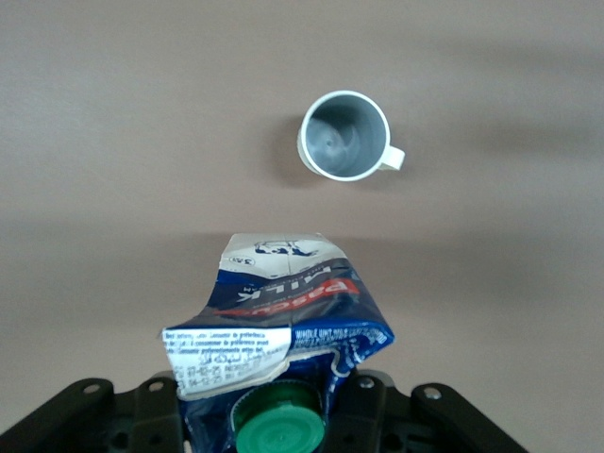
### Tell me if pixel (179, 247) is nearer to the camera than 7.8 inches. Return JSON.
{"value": false}

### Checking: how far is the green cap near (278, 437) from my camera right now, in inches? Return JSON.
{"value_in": 4.4}

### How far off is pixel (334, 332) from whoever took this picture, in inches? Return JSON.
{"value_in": 4.2}

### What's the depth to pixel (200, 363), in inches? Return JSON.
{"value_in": 4.0}

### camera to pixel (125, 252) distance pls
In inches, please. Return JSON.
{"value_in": 16.9}

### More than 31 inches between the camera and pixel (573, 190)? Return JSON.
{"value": false}

